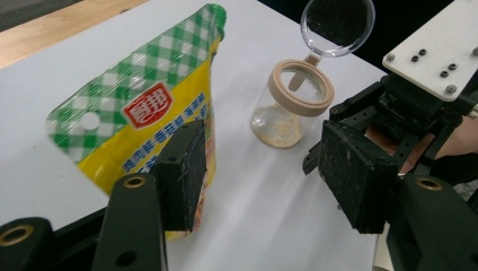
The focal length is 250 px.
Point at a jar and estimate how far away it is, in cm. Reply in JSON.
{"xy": [289, 111], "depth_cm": 28.1}
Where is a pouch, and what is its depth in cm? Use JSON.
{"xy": [147, 106], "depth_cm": 11.7}
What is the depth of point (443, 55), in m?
0.175
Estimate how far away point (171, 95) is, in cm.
12.5
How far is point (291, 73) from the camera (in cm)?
31.4
